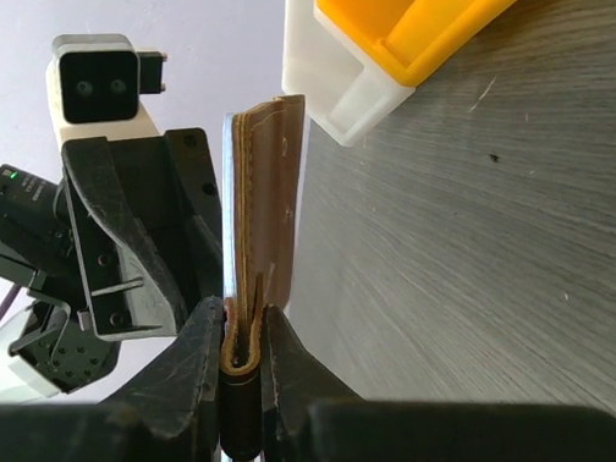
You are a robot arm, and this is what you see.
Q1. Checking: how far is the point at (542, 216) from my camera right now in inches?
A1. 8.6

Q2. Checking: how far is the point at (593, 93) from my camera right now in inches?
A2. 7.7

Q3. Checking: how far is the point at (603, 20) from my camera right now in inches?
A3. 7.7

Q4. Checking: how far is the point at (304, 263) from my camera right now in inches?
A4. 25.6

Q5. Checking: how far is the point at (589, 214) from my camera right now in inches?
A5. 7.6

